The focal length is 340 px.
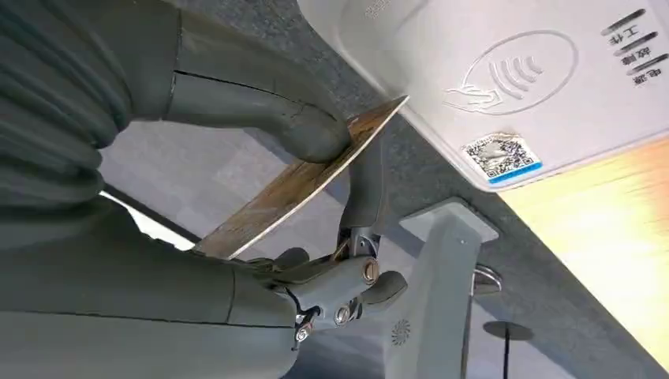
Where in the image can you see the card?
(304, 184)

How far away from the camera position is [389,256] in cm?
175.7

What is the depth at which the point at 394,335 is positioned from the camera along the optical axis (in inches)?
46.41

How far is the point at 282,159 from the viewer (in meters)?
1.375
